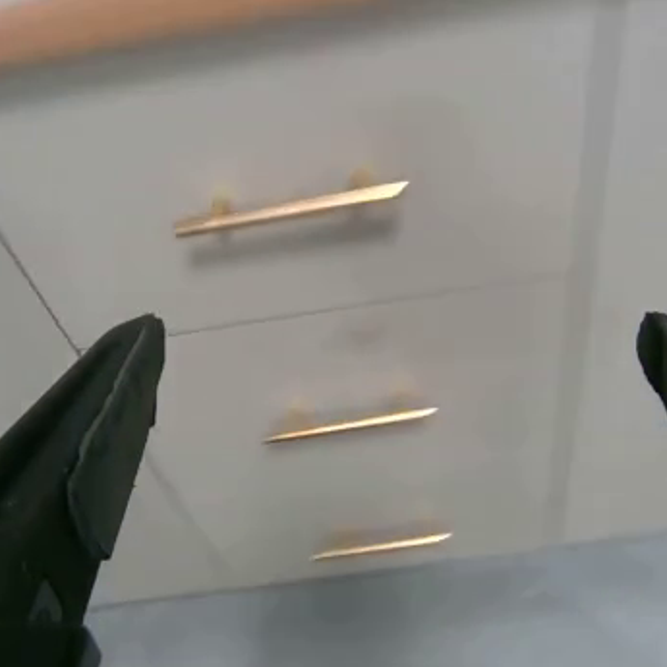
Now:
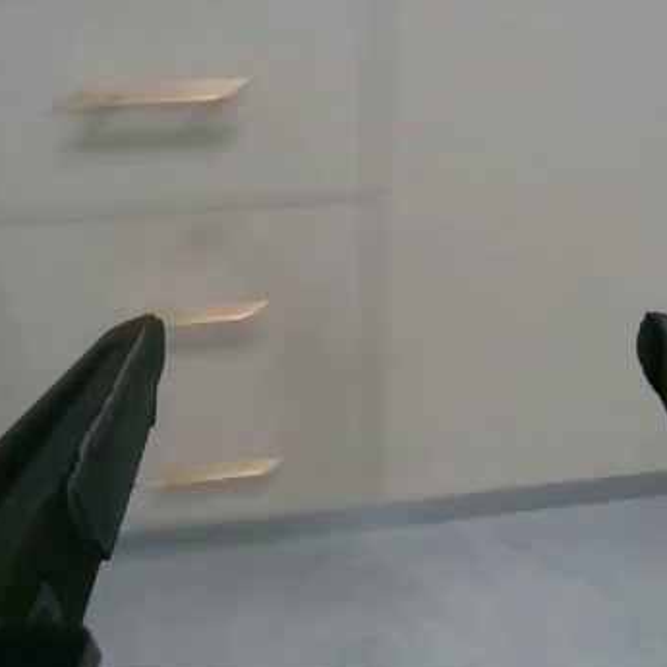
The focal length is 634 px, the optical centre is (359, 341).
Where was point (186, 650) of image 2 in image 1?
out of view
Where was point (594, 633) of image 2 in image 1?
out of view
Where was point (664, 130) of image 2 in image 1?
out of view
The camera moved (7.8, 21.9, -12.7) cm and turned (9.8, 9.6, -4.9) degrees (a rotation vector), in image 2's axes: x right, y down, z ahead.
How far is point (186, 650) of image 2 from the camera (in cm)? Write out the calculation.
In image 1: out of view, so can't triangulate
Estimated depth ≈ 79.6 cm
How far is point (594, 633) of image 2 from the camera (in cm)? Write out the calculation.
In image 1: out of view, so can't triangulate
Estimated depth ≈ 80.7 cm
